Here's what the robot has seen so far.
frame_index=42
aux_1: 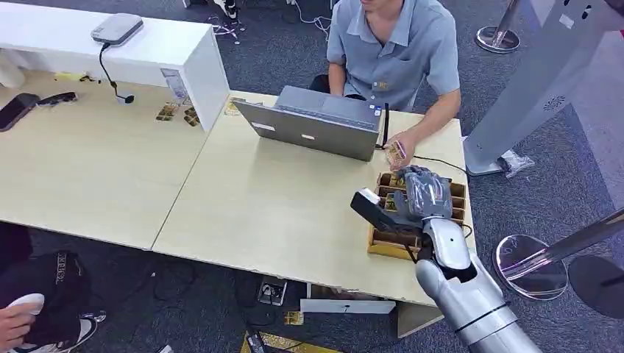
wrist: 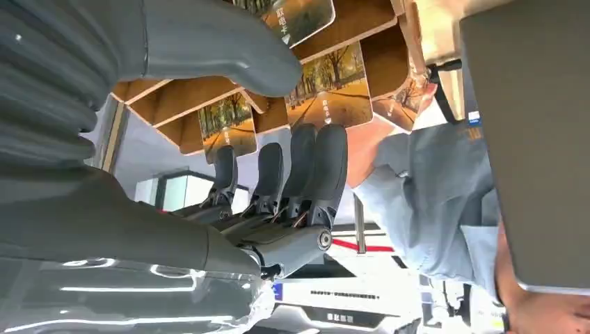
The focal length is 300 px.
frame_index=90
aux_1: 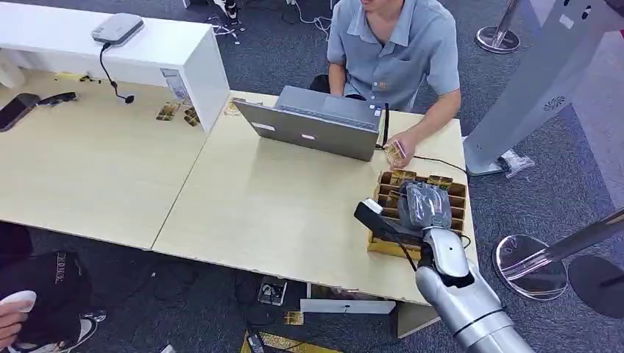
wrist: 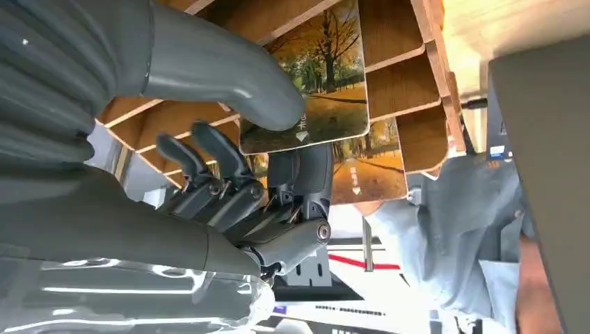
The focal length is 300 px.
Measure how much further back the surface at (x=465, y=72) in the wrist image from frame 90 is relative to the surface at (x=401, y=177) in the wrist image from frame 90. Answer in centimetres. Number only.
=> 12.2
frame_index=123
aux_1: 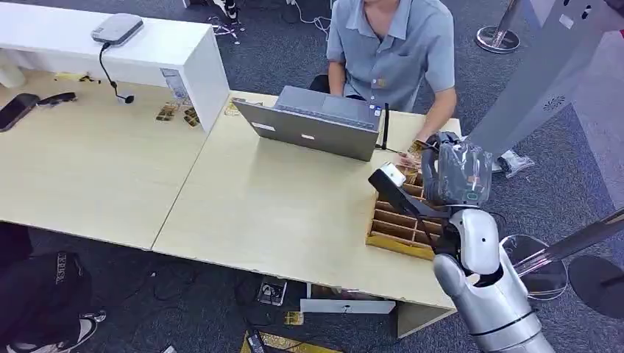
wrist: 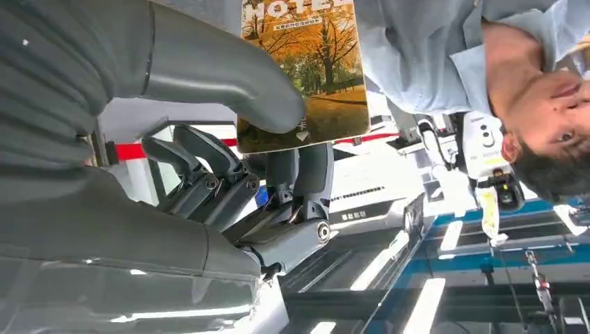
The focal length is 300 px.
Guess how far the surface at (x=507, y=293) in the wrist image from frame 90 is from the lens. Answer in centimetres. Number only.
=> 56.6
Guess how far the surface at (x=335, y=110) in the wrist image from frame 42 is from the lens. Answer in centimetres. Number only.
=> 17.8
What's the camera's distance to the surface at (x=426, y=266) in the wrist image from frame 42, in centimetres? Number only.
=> 63.1
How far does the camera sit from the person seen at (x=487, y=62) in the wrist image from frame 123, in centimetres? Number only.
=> 62.0
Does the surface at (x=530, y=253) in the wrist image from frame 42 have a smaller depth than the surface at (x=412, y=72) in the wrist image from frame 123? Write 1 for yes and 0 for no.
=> 1
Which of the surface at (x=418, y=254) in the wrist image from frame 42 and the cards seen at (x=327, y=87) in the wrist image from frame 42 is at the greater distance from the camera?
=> surface at (x=418, y=254) in the wrist image from frame 42
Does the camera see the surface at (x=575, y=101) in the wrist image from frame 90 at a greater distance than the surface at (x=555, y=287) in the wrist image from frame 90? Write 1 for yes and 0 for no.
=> 1
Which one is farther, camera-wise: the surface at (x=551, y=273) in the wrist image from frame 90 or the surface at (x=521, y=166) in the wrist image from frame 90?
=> surface at (x=521, y=166) in the wrist image from frame 90
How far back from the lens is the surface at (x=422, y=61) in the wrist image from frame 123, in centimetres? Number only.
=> 62.6
